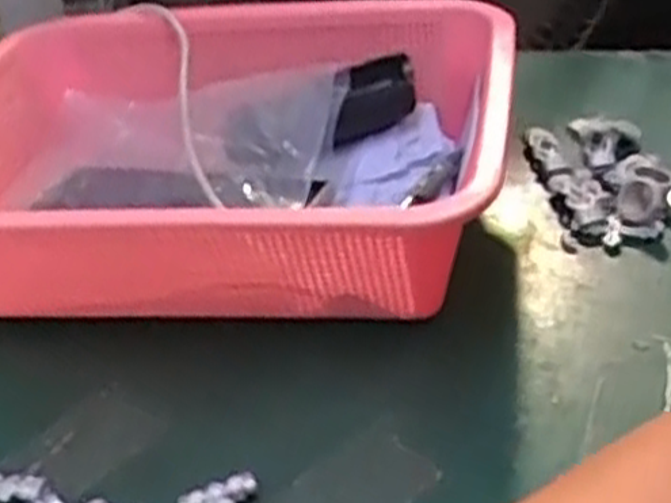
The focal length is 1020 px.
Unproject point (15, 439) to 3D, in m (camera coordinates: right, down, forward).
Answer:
(-0.137, 0.081, 0.446)

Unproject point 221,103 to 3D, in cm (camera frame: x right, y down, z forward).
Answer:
(-5.9, -7.7, 53.7)

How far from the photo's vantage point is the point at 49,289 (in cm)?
48.0

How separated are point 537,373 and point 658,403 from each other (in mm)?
51

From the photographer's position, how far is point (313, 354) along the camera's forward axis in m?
0.47

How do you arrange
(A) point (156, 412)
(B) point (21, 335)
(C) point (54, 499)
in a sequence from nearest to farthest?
(C) point (54, 499), (A) point (156, 412), (B) point (21, 335)

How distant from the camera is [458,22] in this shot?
0.52 m

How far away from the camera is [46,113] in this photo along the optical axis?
0.60 meters

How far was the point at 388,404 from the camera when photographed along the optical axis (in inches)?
17.14

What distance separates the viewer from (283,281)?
0.45m

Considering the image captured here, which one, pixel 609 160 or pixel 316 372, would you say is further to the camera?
pixel 609 160

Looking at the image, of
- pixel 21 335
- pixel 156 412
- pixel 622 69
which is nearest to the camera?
pixel 156 412

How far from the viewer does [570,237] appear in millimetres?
503

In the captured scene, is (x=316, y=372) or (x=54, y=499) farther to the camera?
(x=316, y=372)

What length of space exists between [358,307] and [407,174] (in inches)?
3.95

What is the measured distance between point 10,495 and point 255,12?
0.31m

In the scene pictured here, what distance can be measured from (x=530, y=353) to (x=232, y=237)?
0.458 ft

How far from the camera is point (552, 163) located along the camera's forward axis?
0.55 metres

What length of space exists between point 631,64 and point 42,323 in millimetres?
386

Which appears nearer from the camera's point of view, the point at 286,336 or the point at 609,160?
the point at 286,336

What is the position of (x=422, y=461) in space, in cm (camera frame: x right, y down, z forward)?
(3.4, 8.3, 40.5)

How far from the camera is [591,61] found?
66.0cm

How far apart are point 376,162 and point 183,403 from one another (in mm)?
169
